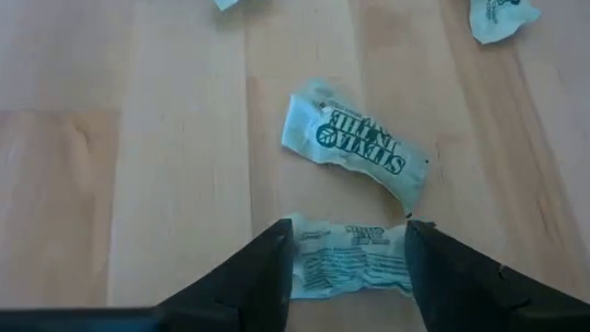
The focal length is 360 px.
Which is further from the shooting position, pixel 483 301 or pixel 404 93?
pixel 404 93

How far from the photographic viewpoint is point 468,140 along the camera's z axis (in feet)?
0.449

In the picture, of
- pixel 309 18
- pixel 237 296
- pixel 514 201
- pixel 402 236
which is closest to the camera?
pixel 237 296

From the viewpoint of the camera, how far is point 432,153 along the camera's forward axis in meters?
0.133

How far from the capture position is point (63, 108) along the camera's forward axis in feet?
0.411

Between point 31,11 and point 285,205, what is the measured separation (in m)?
0.119

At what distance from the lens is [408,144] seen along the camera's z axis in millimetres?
125

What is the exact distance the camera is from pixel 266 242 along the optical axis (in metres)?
0.087

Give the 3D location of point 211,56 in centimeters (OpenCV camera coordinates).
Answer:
(-3.2, -4.2, 13.8)

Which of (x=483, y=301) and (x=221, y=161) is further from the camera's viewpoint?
(x=221, y=161)

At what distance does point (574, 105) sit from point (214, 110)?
0.154 metres

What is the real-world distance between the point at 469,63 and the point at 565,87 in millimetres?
47

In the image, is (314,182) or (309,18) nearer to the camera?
(314,182)

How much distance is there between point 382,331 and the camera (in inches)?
4.30

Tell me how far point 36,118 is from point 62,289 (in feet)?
0.190

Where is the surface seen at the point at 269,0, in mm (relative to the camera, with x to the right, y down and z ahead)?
(-11, -70, 151)

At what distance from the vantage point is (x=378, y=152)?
0.120m

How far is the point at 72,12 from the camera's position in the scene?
0.456 feet

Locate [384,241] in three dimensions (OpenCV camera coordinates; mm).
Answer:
(27, 23, 107)

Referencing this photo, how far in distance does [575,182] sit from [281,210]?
0.119 m

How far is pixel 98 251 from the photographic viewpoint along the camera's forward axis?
110 mm

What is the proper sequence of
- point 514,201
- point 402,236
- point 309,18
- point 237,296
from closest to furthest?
point 237,296 → point 402,236 → point 514,201 → point 309,18

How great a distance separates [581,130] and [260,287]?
0.514ft
